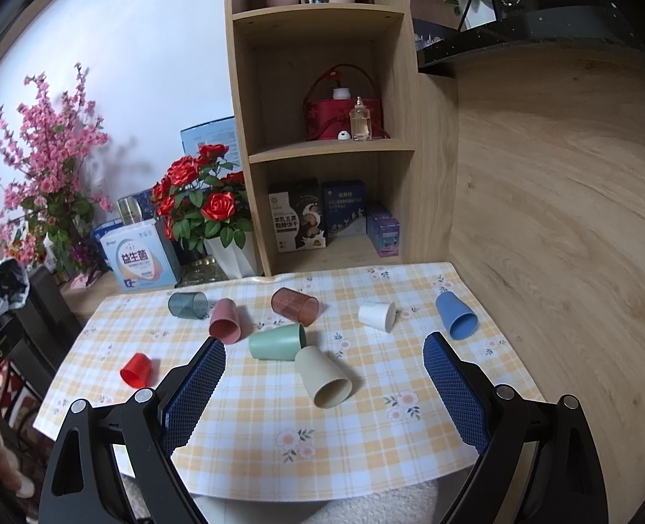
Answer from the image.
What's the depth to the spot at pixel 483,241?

55.5 cm.

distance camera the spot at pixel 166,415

6.2 cm.

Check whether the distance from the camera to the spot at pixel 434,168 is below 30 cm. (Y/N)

N.

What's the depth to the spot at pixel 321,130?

74.5 cm.

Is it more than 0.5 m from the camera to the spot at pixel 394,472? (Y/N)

N.

